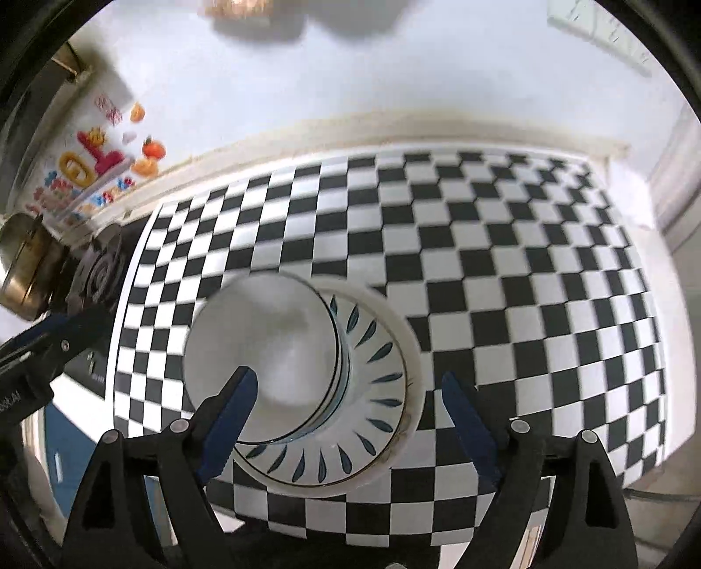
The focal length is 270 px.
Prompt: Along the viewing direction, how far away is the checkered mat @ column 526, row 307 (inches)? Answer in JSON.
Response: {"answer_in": 10.0}

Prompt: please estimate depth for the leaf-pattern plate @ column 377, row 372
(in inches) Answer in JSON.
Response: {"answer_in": 9.2}

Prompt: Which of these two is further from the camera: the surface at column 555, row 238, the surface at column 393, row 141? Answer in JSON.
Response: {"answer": "surface at column 393, row 141"}

